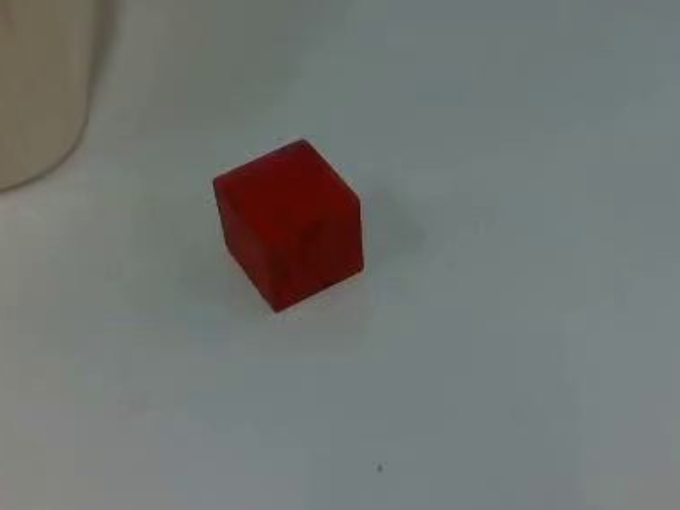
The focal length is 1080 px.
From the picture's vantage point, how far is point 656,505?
39.7 centimetres

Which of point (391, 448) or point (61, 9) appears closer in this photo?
point (391, 448)

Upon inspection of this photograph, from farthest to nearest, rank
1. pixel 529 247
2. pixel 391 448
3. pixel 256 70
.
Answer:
pixel 256 70
pixel 529 247
pixel 391 448

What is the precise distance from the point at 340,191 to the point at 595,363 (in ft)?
0.421

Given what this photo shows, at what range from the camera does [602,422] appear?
1.394 feet

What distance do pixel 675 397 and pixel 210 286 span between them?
205 mm

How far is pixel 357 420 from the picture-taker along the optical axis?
0.430 m

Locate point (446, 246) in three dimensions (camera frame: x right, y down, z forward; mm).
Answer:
(49, -4, 500)

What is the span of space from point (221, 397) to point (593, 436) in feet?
0.493

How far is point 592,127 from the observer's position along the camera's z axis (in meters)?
0.558

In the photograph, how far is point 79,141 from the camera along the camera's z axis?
1.849ft

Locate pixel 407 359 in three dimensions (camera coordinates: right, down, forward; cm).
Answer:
(2.8, 4.4, 45.2)

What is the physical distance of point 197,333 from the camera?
0.467 m

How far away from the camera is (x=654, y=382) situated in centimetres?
43.8

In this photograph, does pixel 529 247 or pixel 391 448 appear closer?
pixel 391 448

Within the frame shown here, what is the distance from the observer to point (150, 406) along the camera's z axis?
44.0 centimetres

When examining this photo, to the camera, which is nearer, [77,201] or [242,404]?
[242,404]

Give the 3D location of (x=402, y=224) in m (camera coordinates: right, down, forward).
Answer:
(0.029, -0.014, 0.512)

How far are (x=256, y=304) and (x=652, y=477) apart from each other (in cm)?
18.2

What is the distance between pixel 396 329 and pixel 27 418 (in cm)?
15.7

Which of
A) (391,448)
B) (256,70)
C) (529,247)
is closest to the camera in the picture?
(391,448)

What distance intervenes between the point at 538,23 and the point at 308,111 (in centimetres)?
15.0

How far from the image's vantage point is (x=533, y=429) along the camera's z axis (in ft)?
1.390
